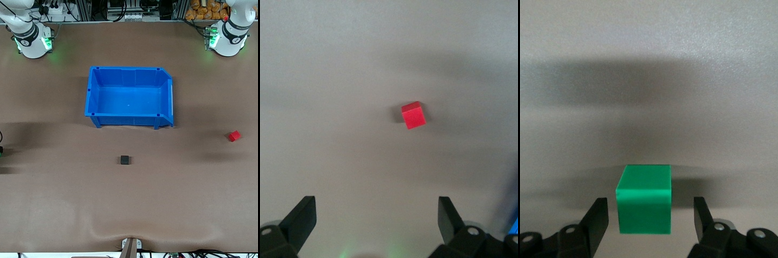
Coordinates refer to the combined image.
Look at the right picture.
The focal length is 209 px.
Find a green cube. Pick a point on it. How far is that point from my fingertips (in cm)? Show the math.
Where the fingertips would meet: pixel (650, 205), depth ≈ 16.4 cm
Green cube: pixel (644, 206), depth ≈ 13.0 cm
Ahead = object depth - fingertip depth = 13.0 - 16.4 = -3.4 cm
Right of the fingertips ≈ -0.2 cm
Down from the fingertips ≈ -1.2 cm
Total distance = sqrt(ahead^2 + right^2 + down^2) = sqrt((-3.4)^2 + (-0.2)^2 + (-1.2)^2) = 3.6 cm
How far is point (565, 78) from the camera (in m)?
0.139
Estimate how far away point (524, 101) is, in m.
0.144
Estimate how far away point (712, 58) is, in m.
0.134
